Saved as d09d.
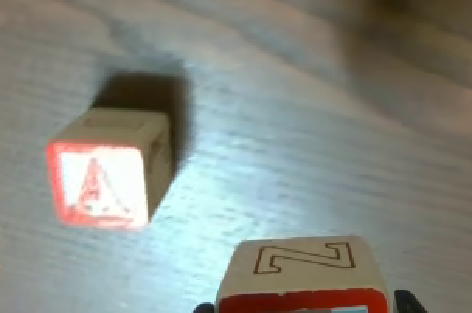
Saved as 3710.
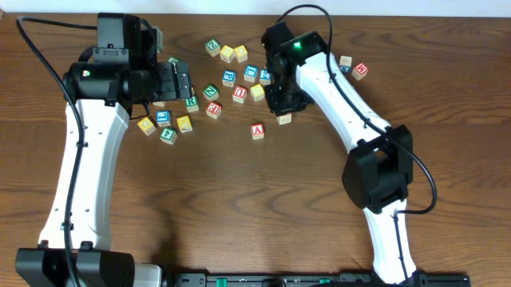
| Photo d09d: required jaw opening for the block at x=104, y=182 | 4.0 centimetres |
